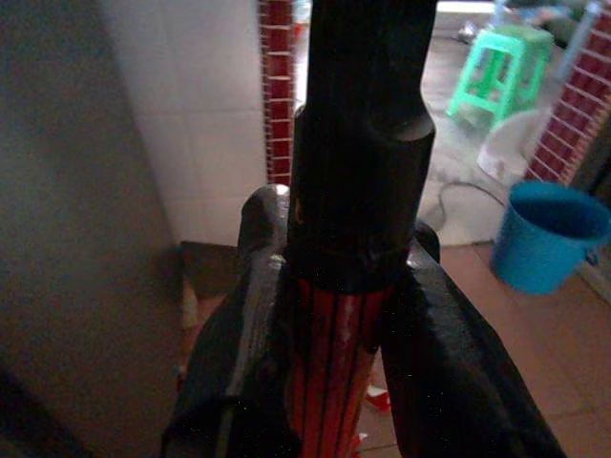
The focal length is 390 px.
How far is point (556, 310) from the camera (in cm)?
101.7
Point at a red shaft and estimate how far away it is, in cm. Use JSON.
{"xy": [330, 382], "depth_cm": 8.5}
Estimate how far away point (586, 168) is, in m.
1.124
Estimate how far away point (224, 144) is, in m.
0.885
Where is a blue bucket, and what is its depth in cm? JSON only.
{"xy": [550, 235], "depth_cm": 90.3}
